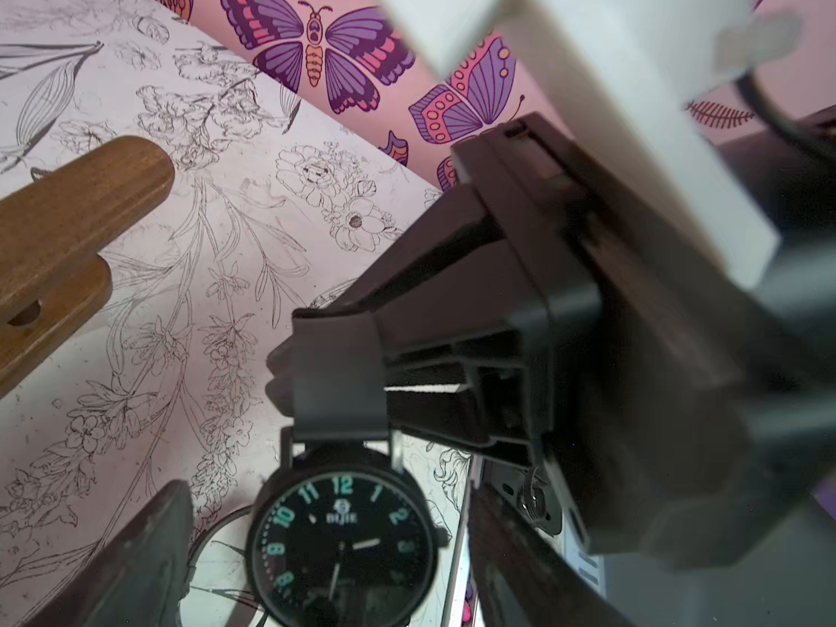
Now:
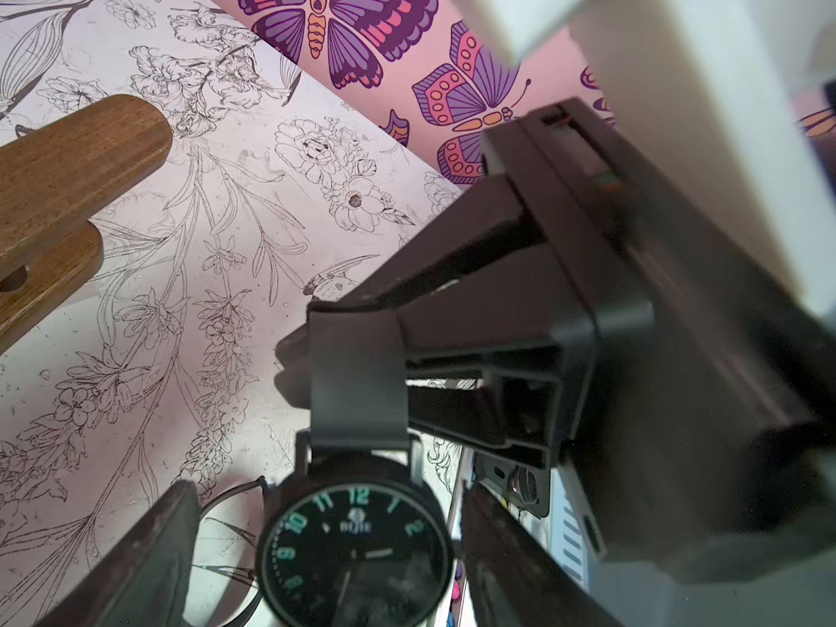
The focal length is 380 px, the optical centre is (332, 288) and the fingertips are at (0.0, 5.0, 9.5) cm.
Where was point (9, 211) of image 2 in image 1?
[22, 251]
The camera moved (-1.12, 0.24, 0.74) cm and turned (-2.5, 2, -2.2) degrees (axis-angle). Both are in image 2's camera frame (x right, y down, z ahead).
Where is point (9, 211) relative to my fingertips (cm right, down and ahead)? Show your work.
Same point in image 1: (22, 251)
Lens distortion: small, but non-square pixels can throw off triangulation
Depth by eye ≈ 19.6 cm
Right of the camera ≈ -16.6 cm
Down from the camera ≈ -3.7 cm
Offset = (right, down, depth) − fingertips = (-16.6, -3.7, 19.6) − (0.0, 5.0, 9.5) = (-16.6, -8.7, 10.1) cm
Between the fingers? no
